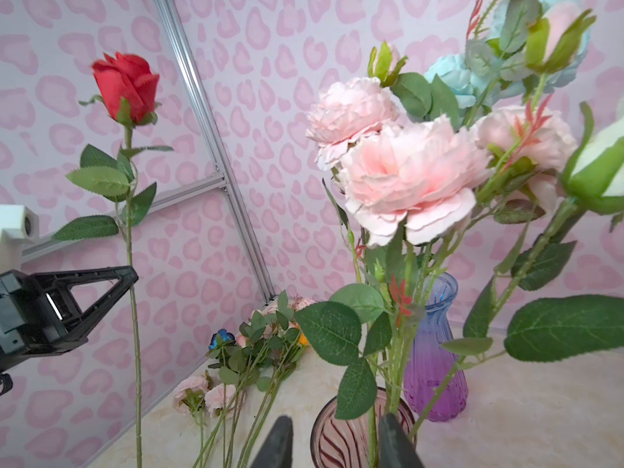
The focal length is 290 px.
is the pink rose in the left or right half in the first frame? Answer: Right
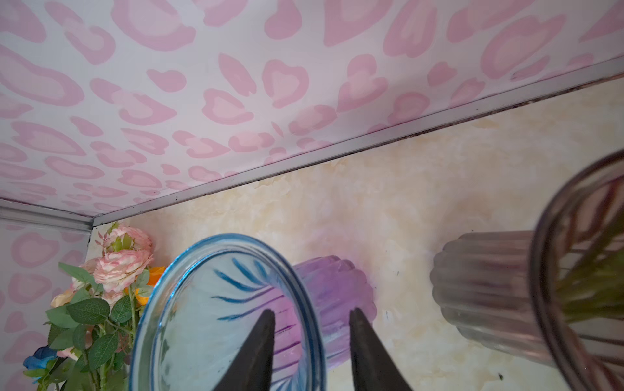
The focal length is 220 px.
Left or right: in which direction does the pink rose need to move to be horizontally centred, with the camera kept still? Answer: Right
